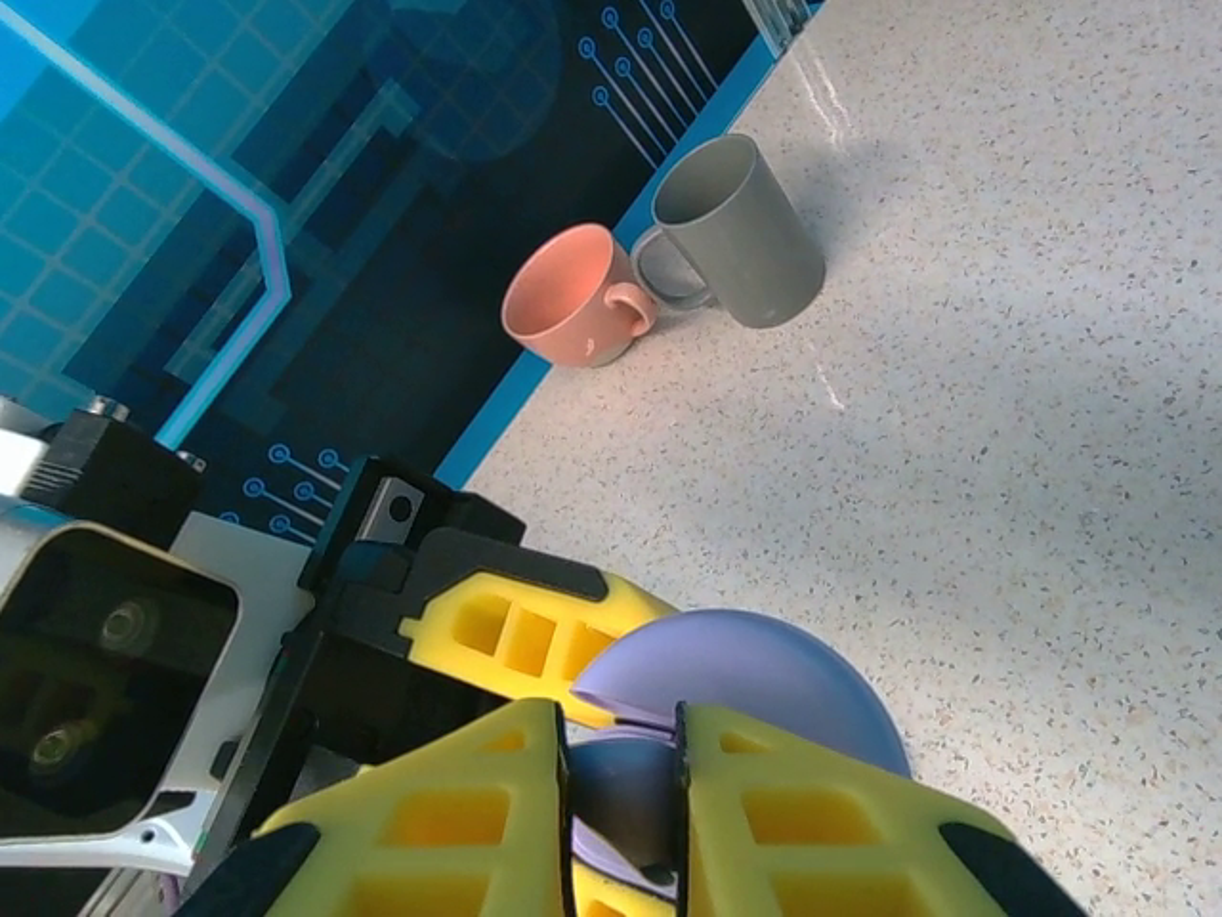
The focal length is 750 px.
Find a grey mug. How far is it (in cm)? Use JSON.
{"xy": [722, 211], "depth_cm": 46.4}
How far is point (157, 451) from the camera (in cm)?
12.1
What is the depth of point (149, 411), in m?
0.59
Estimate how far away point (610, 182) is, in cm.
75.7
